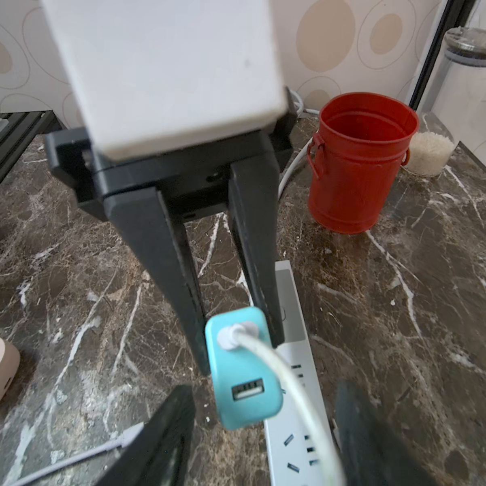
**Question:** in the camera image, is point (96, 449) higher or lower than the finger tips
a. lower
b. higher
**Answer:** a

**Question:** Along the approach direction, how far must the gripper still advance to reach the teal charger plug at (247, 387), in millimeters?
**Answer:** 8 mm

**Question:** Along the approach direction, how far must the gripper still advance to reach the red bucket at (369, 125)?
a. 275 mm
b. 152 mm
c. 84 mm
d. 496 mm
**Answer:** a

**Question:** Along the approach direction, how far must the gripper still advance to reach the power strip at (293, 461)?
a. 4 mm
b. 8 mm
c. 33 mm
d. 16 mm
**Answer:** c

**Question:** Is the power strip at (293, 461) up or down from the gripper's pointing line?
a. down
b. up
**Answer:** a

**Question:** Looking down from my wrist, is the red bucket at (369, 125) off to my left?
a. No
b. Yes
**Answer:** a

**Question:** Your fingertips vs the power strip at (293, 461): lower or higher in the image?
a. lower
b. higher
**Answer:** b

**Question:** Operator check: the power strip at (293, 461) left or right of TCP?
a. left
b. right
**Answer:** b

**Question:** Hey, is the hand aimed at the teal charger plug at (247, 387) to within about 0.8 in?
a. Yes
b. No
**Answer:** a

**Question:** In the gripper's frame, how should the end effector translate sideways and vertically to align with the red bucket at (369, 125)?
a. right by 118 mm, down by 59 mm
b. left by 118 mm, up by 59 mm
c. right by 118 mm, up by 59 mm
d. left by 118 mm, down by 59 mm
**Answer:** c

